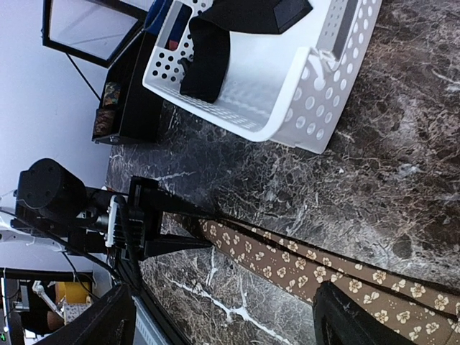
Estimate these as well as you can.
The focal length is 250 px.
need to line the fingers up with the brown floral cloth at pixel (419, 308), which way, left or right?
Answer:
For the brown floral cloth at pixel (419, 308), it's right.
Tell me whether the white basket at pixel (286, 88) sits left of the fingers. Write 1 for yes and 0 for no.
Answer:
0
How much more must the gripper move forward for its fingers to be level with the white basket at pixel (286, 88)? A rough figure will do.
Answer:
Estimated 8 cm.
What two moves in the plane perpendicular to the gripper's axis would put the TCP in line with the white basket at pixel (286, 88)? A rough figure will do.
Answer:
To line the gripper up with the white basket at pixel (286, 88) in its own frame, it should move 4 cm to the right and 7 cm up.
